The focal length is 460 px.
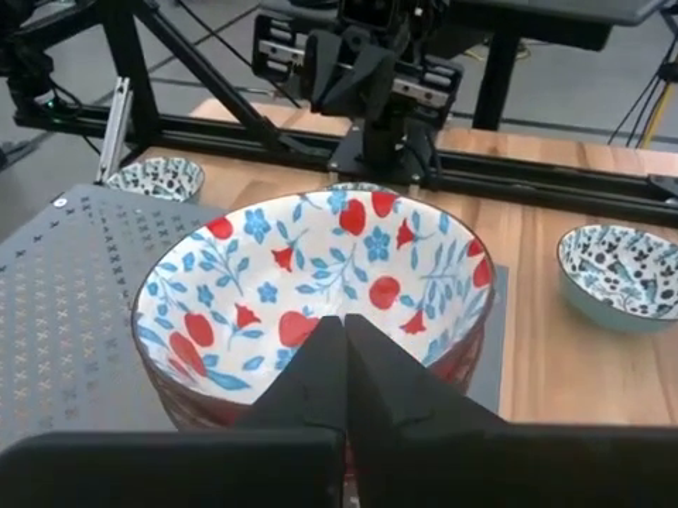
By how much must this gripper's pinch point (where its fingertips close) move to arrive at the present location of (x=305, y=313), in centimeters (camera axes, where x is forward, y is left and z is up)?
(8.8, 1.5, -0.7)

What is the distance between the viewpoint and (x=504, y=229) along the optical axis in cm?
54.7

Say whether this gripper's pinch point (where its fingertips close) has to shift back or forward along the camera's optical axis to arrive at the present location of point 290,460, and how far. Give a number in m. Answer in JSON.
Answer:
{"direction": "back", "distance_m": 0.075}

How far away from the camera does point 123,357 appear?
0.226 m

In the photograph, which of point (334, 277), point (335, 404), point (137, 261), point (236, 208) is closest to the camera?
point (335, 404)

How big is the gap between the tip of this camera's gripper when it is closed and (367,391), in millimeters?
33

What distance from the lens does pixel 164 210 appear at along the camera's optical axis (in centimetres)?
31.7

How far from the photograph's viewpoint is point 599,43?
73.0cm

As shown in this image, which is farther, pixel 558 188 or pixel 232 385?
pixel 558 188

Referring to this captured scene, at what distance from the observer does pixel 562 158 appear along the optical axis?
25.92 inches

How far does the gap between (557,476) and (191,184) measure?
1.851ft

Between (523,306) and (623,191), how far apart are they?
25.0 cm

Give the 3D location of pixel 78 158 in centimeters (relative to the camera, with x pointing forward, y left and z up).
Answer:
(227.9, 136.6, 50.0)

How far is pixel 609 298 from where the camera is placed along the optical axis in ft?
1.497

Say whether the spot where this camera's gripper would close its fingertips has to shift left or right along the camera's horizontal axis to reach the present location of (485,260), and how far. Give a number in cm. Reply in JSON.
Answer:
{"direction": "right", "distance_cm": 4.6}

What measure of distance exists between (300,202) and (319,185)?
41.4 centimetres

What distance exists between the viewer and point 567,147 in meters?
0.683

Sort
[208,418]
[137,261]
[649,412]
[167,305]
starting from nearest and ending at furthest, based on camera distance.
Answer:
[208,418]
[167,305]
[137,261]
[649,412]

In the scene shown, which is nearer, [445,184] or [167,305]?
[167,305]

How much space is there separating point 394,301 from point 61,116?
77.7 cm

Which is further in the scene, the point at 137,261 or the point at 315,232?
the point at 137,261

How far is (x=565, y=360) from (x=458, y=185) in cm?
25.5

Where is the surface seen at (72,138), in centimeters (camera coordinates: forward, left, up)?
(244.8, 150.2, 64.9)

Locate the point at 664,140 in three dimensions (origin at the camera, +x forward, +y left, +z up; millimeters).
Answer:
(2439, -1624, 570)

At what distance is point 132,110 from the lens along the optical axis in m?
0.643

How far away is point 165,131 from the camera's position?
0.695 m

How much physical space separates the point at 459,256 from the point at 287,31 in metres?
0.315
